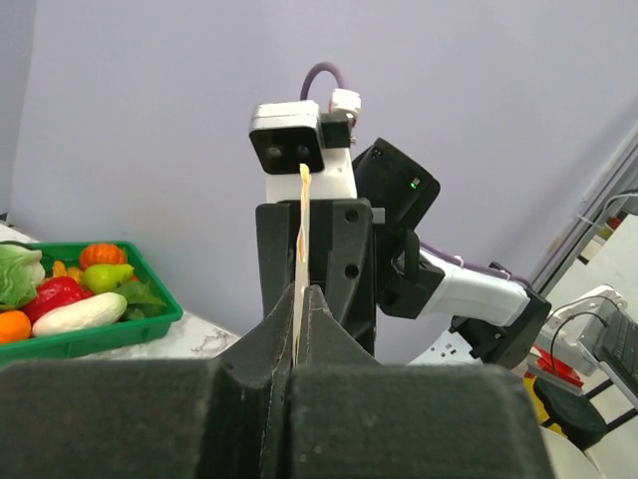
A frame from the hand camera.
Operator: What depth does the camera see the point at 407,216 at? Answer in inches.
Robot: 13.0
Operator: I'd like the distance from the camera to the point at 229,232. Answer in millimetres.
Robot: 797
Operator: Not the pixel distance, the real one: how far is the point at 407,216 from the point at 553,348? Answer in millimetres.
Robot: 598
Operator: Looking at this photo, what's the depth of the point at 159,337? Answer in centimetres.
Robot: 71.3
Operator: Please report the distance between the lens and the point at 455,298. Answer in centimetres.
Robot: 43.0
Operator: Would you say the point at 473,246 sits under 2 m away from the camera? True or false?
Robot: True
